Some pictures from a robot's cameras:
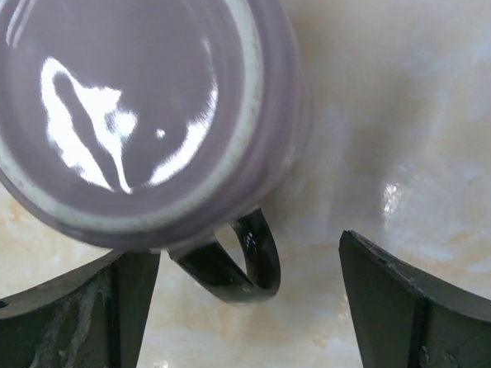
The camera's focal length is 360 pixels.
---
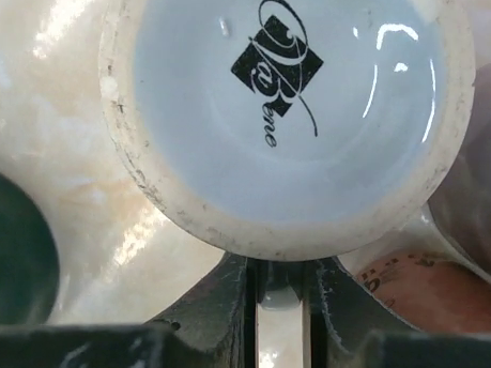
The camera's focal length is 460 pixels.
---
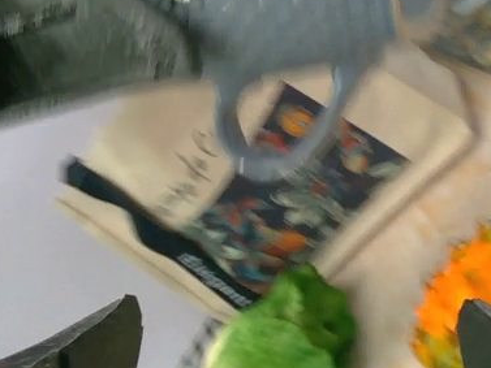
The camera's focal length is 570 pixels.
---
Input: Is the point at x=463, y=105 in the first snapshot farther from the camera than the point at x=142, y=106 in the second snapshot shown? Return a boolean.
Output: True
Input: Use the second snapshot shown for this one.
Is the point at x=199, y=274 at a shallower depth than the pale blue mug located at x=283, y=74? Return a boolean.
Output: False
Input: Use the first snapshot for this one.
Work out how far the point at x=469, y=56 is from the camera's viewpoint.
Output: 14.2cm
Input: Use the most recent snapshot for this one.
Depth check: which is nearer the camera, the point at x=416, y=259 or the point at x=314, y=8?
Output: The point at x=314, y=8
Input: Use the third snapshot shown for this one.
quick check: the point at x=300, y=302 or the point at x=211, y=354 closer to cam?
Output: The point at x=300, y=302
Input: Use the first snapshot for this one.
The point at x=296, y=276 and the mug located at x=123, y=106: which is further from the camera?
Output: The point at x=296, y=276
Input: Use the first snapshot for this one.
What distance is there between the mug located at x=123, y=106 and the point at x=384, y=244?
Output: 12.5cm
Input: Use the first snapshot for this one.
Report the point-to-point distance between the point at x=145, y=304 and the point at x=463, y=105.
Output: 14.8cm
